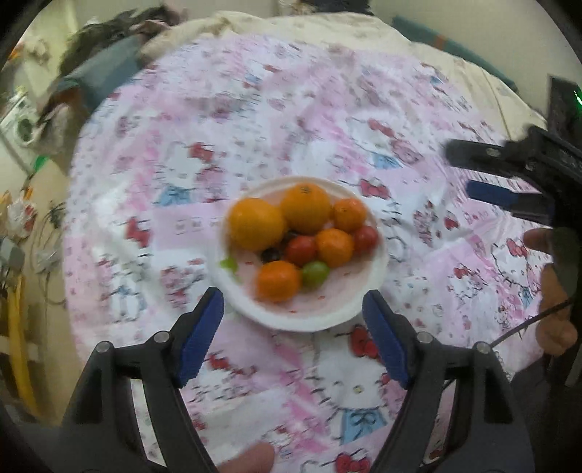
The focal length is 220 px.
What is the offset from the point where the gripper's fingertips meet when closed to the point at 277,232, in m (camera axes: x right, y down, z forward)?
(-0.015, -0.036, 0.108)

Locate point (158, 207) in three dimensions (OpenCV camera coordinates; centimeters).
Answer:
(-17.7, -3.4, 25.6)

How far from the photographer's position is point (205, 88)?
367 mm

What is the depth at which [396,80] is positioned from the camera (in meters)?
0.471

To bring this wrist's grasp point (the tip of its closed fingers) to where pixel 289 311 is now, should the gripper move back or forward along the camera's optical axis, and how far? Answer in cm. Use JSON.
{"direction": "forward", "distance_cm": 8.7}

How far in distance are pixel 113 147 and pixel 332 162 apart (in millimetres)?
392

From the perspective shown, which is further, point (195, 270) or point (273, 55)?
point (273, 55)

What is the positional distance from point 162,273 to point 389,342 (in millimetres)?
233

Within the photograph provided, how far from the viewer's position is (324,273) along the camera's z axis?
0.232 m

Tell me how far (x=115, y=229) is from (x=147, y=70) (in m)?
0.404

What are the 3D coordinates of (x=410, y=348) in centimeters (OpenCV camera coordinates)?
(4.4, 4.3, 6.8)

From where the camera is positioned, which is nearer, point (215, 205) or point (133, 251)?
point (133, 251)

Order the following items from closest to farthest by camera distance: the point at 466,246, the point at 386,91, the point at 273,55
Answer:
the point at 466,246
the point at 386,91
the point at 273,55

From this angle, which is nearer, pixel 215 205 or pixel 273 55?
pixel 215 205

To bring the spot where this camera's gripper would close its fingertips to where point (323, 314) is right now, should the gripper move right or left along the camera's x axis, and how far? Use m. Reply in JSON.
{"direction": "right", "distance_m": 0.031}

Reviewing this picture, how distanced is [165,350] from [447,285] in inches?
12.13

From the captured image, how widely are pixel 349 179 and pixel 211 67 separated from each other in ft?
1.477

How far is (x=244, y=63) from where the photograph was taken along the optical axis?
44.0 cm

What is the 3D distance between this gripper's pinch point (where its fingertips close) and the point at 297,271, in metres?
0.093

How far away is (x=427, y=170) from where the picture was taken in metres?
0.313

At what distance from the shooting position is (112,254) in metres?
0.218

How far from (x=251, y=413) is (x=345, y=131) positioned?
1.422 ft

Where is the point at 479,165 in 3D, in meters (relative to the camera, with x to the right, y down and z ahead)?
(0.115, -0.042, 0.096)

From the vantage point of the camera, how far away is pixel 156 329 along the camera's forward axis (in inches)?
7.58

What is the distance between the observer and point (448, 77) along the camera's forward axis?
53.9 cm

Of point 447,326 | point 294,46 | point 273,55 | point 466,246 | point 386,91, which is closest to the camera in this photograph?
point 447,326

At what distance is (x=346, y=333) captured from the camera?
219mm
